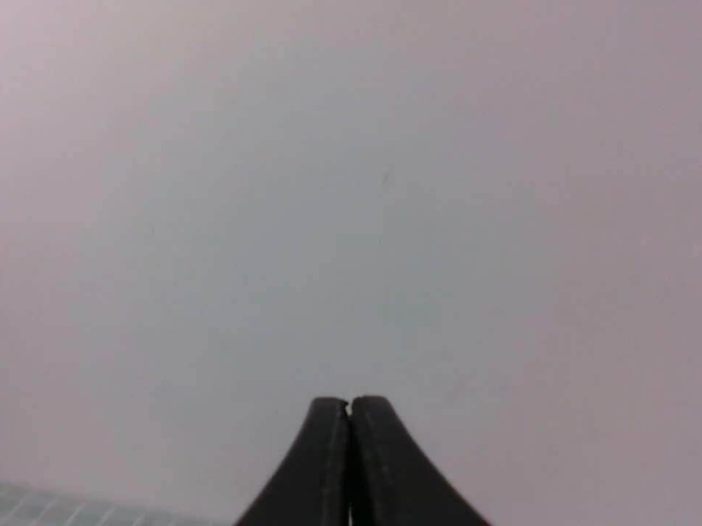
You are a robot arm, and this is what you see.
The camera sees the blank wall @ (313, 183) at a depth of 57.0 cm.
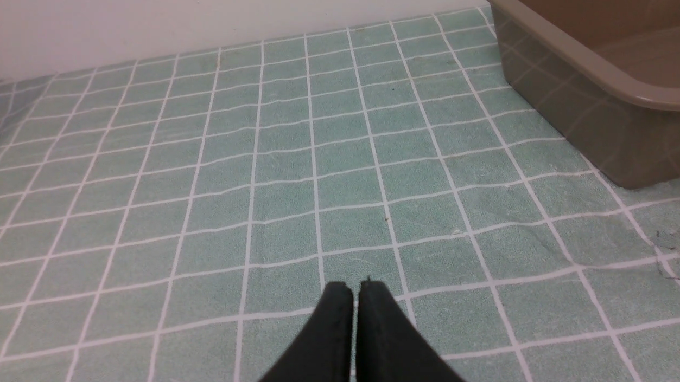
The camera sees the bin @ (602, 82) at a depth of 25.4 cm.
